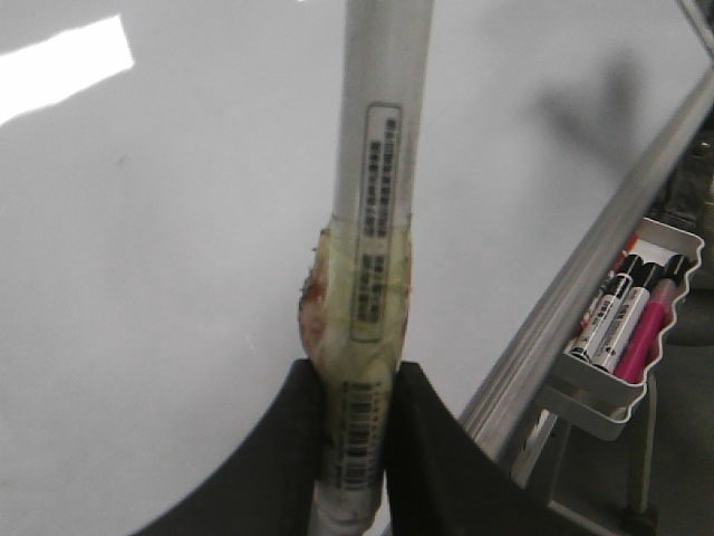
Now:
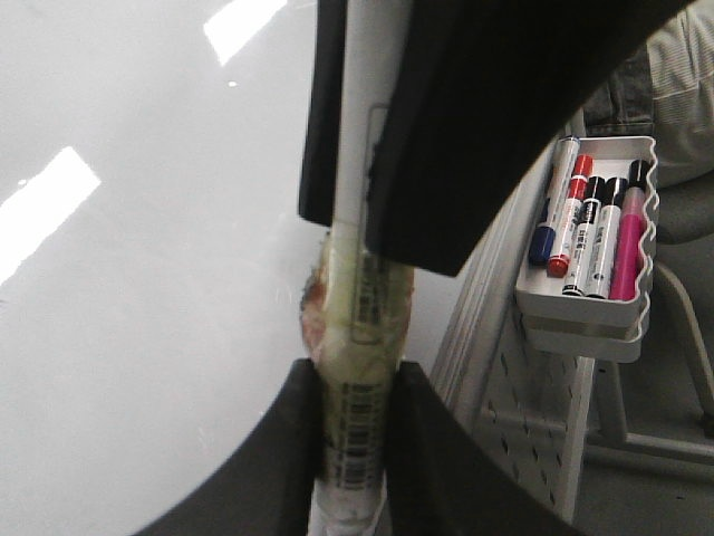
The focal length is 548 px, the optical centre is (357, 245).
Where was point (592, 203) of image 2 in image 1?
[625, 279]
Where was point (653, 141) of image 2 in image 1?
[702, 243]
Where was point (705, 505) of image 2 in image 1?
out of view
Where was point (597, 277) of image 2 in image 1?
[608, 350]
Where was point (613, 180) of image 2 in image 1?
[650, 264]
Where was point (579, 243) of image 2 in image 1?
[601, 312]
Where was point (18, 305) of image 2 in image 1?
[125, 176]
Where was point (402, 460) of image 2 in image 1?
on the gripper
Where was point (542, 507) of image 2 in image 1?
on the gripper
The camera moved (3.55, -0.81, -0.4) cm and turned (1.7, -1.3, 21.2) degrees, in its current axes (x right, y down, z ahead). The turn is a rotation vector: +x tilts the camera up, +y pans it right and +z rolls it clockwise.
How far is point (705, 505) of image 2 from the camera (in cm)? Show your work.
In image 1: out of view, so can't triangulate
Estimated depth: about 93.5 cm
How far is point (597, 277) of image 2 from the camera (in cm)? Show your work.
In image 1: (608, 350)
Lens distortion: small
With the camera's turn undone = (608, 350) rotated by (-1.7, 1.3, -21.2) degrees = (648, 266)
Parallax in x = 648 - 597 = 51 px
Pixels from centre = 648 - 357 = 291 px
Depth = (focal length * move right - pixels from centre * move ahead) / parallax = (548 * 3.55 - 291 * (-0.4)) / 51 = (1945.4 - (-116.4)) / 51 = 2061.8 / 51 = 40.4 cm
